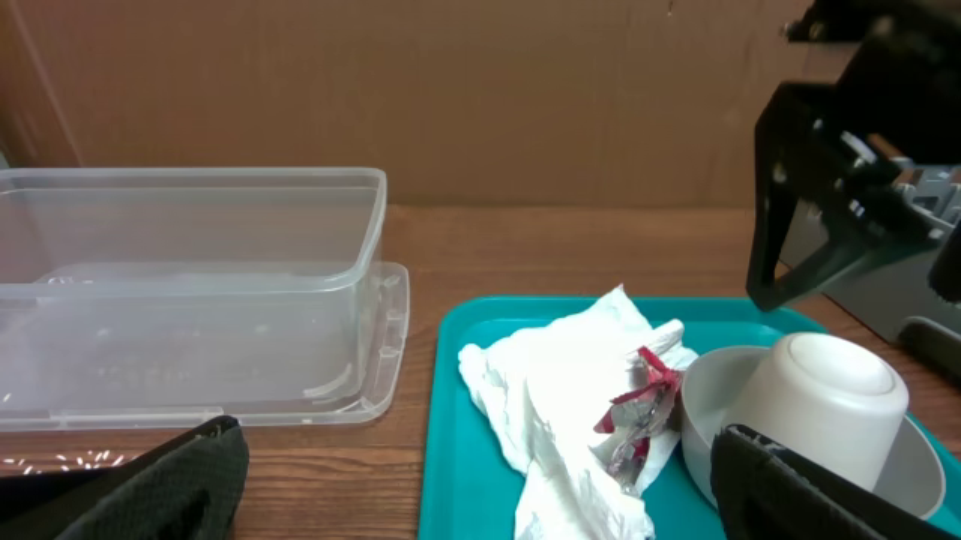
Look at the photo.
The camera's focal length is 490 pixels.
Prompt: Scanning the photo from its right edge to its left, does the centre come before or after the white cup?
Response: after

Prompt: To back off from the white cup, should the gripper head left or right in the camera's view?
Response: left

